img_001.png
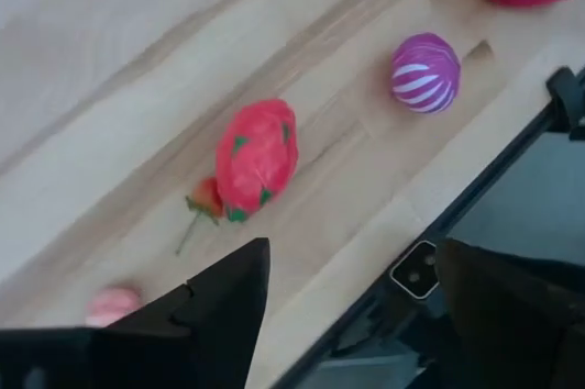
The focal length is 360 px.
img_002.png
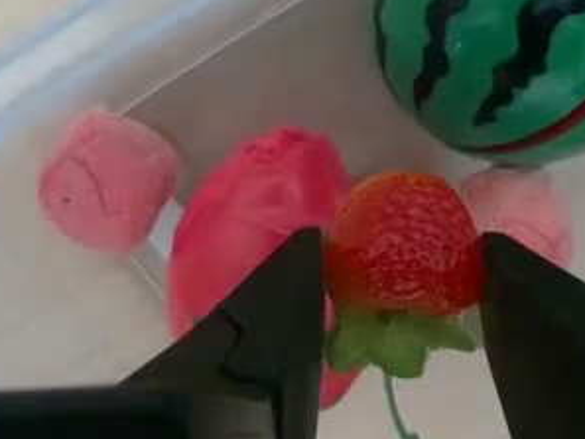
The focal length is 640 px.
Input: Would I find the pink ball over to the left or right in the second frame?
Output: left
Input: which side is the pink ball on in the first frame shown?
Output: right
